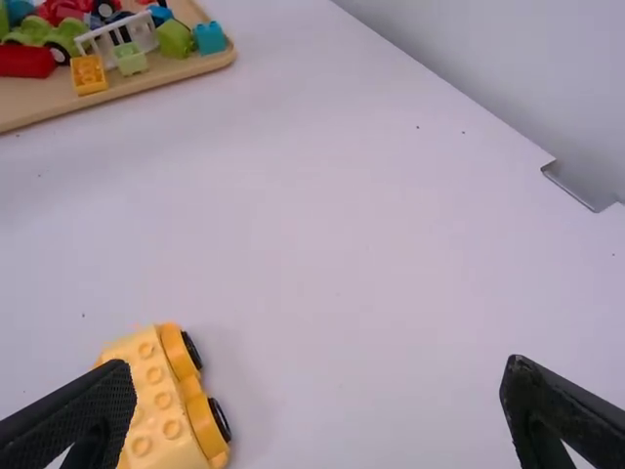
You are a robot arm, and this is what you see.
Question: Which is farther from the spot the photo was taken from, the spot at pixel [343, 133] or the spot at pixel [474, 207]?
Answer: spot at pixel [343, 133]

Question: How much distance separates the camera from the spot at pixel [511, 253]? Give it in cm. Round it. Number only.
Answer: 31

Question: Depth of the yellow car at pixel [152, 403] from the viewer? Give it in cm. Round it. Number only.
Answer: 20

